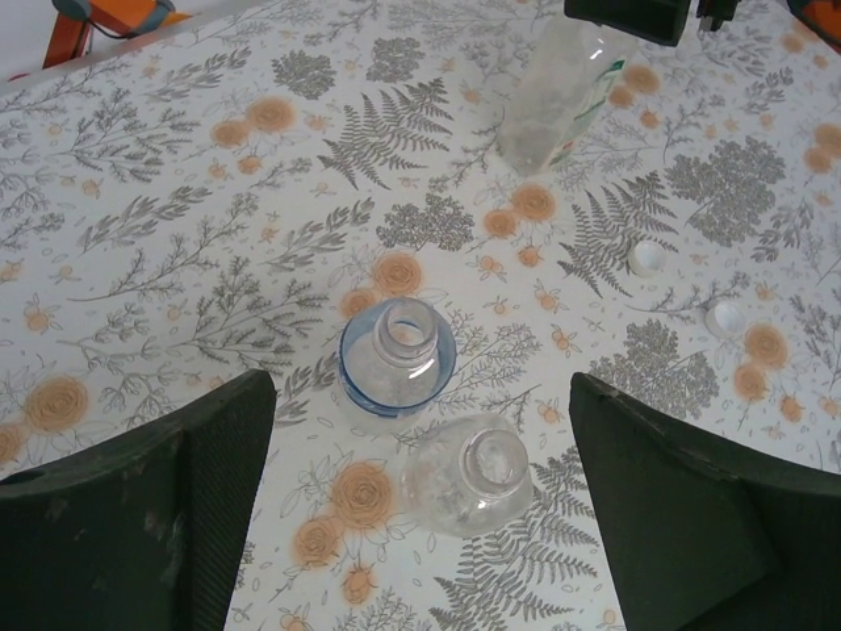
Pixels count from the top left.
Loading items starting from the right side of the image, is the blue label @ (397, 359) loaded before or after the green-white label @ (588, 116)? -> after
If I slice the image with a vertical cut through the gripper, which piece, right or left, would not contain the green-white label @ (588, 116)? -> left
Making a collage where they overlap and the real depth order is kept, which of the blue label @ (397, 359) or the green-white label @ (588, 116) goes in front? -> the blue label
